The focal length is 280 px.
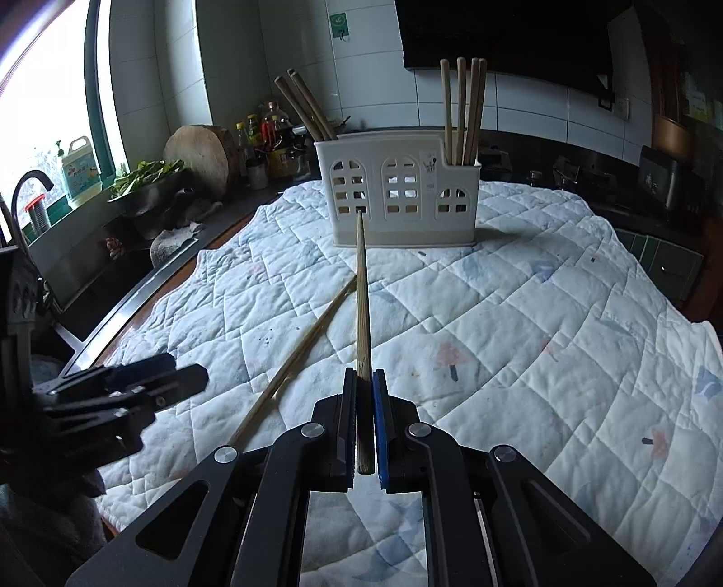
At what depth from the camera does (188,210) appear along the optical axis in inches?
26.55

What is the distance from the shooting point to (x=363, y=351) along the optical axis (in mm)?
135

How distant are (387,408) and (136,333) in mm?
367

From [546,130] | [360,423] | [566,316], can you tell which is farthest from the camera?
[546,130]

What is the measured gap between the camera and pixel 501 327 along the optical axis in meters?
0.222

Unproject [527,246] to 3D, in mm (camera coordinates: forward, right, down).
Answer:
(324, 227, -83)

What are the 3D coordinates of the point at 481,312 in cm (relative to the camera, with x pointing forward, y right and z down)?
(24.0, 11.2, 0.4)

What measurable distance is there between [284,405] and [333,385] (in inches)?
1.57

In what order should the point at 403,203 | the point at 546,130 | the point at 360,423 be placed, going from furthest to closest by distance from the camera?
the point at 546,130, the point at 403,203, the point at 360,423

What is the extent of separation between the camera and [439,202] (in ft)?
0.994

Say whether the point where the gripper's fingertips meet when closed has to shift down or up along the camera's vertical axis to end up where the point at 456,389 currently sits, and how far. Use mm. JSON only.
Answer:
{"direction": "down", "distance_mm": 22}

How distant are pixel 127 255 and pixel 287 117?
685mm

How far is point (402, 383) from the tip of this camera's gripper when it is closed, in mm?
73

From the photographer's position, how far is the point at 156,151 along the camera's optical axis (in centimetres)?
73.4

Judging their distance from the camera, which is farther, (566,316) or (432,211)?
(432,211)

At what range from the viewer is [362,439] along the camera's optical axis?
0.100 metres

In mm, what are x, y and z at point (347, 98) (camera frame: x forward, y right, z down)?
(939, -54, -889)

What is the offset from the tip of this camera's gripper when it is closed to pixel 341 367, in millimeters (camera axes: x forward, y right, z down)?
(83, -16, 10)

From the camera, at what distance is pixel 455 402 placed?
6.91 inches

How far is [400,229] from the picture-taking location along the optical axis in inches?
13.11

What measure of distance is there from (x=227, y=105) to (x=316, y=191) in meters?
0.636

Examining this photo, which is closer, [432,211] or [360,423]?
[360,423]

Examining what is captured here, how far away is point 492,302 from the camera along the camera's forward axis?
249 millimetres

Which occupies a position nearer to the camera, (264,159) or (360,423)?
(360,423)

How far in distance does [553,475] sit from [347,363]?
0.174 metres

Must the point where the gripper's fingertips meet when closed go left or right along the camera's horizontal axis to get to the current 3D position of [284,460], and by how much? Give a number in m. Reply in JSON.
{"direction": "left", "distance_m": 0.021}

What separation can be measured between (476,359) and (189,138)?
0.936 metres
